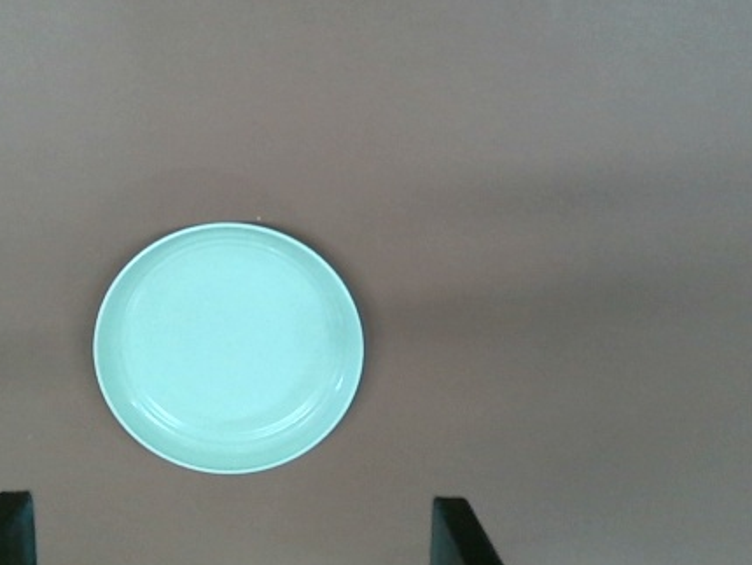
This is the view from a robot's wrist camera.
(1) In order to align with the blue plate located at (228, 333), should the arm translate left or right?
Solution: Left
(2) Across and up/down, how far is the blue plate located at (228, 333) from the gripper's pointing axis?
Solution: Left: 2.8 centimetres; down: 3.1 centimetres
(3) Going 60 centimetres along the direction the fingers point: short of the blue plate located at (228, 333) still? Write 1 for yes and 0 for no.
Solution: 0
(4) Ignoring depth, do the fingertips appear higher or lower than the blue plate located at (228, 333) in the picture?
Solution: Lower
